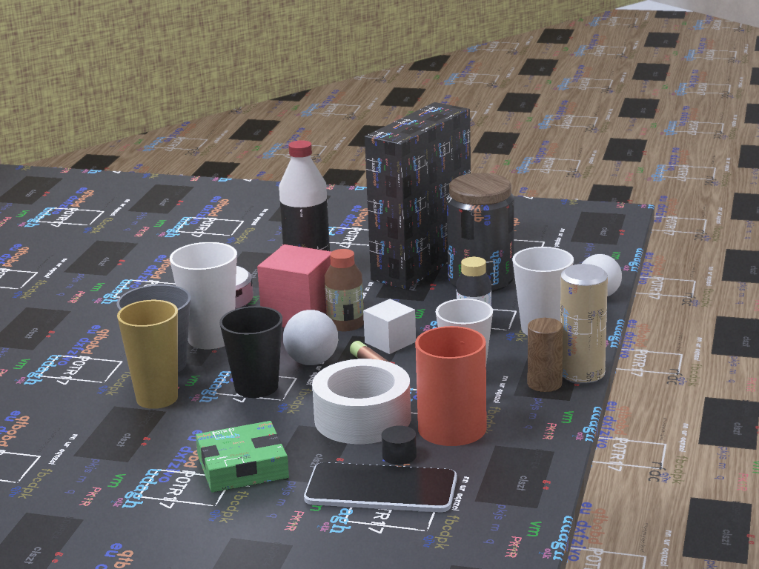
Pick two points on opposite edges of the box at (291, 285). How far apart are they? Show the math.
Physical span ≈ 8.3 cm
Edge pixels: (259, 284), (325, 288)
Span in the image = √((325 - 259)² + (288 - 284)²) = 66 px
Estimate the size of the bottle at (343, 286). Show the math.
Physical span ≈ 10.4 cm
Edge pixels: (341, 249), (346, 330)
Span in the image = √((346 - 341)² + (330 - 249)²) = 81 px
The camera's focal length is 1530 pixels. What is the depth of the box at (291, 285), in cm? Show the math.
Distance = focal length · physical span / span in the image = 1530 · 8.3 / 66 = 192.4 cm
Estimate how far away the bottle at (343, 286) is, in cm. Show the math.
Distance = focal length · physical span / span in the image = 1530 · 10.4 / 81 = 196.4 cm
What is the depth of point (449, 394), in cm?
164.6
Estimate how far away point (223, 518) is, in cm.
156.2
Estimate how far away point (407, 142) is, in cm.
196.0
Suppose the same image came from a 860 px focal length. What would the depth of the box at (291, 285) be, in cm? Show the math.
Distance = focal length · physical span / span in the image = 860 · 8.3 / 66 = 108.2 cm
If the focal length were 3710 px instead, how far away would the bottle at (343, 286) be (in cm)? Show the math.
Distance = focal length · physical span / span in the image = 3710 · 10.4 / 81 = 476.3 cm
